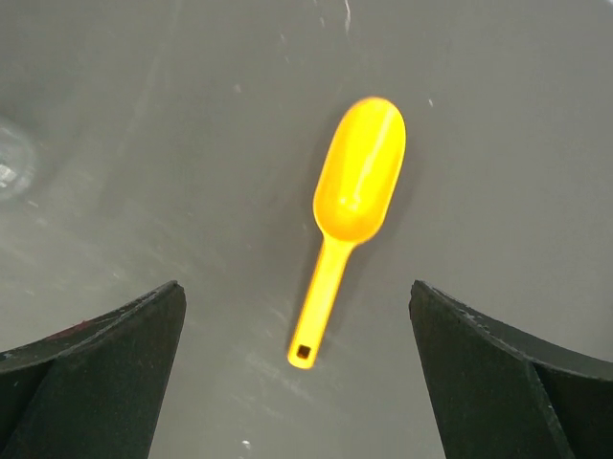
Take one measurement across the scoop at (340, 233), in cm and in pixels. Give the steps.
Actual size ≈ 23.2 cm
Edge pixels: (297, 367), (384, 99)
Size in pixels = sqrt((384 - 297)^2 + (367 - 99)^2) = 282 px
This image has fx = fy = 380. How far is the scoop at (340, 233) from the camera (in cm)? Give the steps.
Distance = focal length * actual size / size in pixels = 380 * 23.2 / 282 = 31.3 cm
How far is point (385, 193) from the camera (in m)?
0.306
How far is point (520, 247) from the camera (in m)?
0.375
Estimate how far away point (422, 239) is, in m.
0.359
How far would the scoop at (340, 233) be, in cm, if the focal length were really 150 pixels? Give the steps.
Distance = focal length * actual size / size in pixels = 150 * 23.2 / 282 = 12.3 cm
